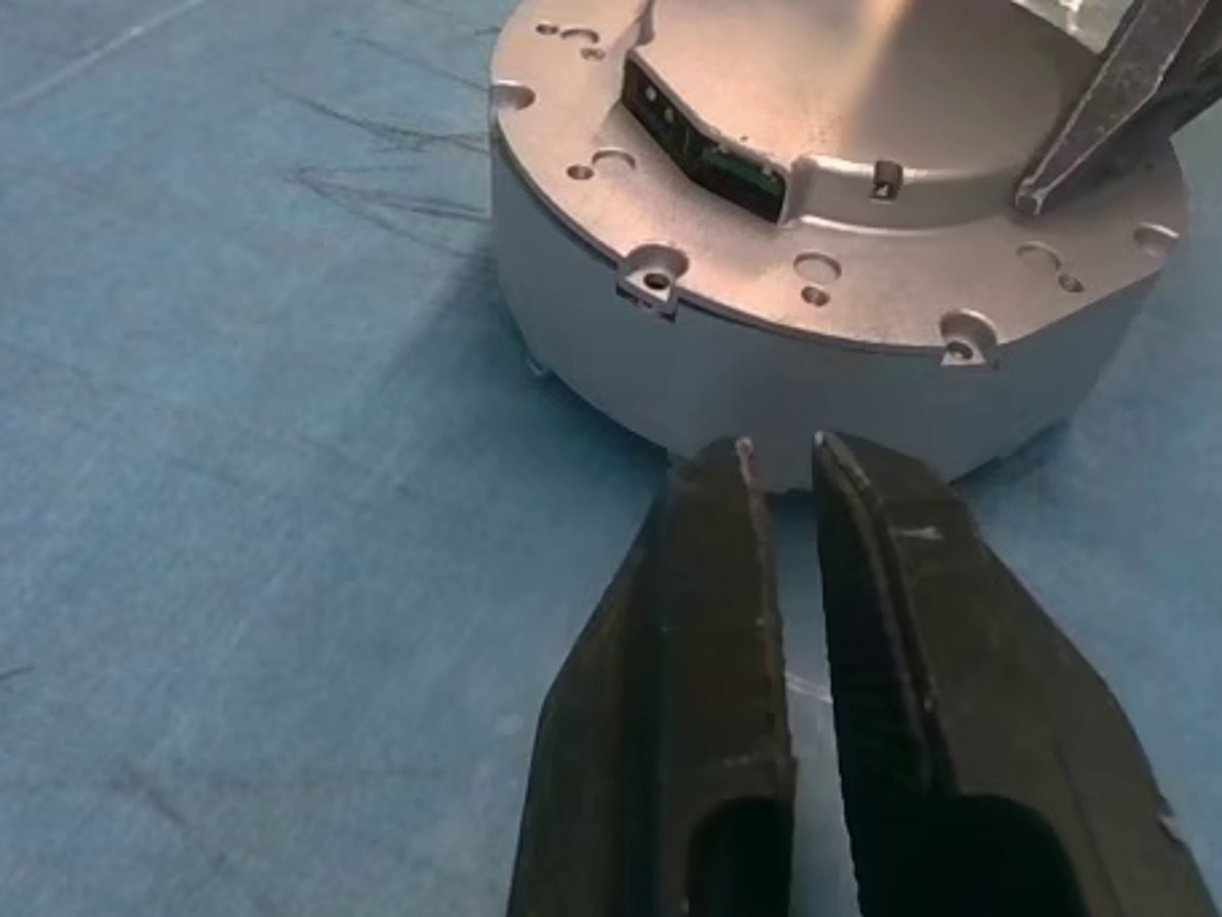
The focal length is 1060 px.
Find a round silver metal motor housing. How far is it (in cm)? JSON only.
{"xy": [794, 261], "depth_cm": 11.9}
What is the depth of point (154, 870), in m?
0.101
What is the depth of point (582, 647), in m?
0.075
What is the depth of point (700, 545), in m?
0.078
